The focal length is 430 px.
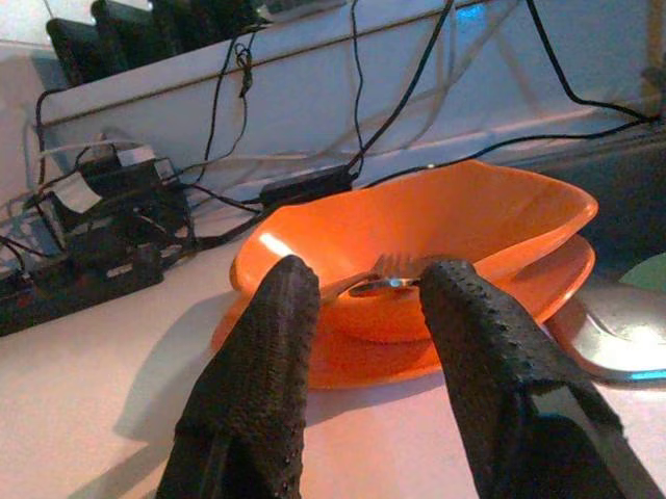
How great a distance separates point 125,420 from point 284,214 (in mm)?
169

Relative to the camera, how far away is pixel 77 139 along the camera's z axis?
2.287 ft

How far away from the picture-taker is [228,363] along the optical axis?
0.221 ft

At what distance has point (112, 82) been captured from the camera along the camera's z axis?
0.633 meters

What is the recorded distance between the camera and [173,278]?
1.506 feet

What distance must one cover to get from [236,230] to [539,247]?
0.407 meters

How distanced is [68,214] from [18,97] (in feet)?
0.840

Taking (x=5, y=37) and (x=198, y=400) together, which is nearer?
(x=198, y=400)

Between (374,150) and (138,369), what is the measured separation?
1.473 ft

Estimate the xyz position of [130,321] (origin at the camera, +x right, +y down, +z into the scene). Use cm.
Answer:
(-18.7, 6.4, 38.1)

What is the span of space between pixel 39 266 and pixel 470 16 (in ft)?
1.906

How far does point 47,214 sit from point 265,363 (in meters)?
0.693

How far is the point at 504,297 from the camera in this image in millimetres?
78

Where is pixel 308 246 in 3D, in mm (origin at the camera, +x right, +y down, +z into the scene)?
(-20, -3, 307)

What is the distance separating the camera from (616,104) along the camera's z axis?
543 millimetres

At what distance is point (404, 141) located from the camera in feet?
2.014

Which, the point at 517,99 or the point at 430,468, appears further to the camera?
the point at 517,99

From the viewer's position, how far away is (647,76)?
1.724 ft

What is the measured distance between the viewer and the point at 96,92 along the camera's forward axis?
0.642m

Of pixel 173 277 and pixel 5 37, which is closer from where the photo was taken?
pixel 173 277

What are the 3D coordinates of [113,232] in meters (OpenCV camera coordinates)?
(-0.226, -0.019, 0.427)

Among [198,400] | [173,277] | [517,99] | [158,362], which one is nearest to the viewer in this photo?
[198,400]

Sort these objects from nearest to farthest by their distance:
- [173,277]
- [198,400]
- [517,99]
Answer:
[198,400]
[173,277]
[517,99]
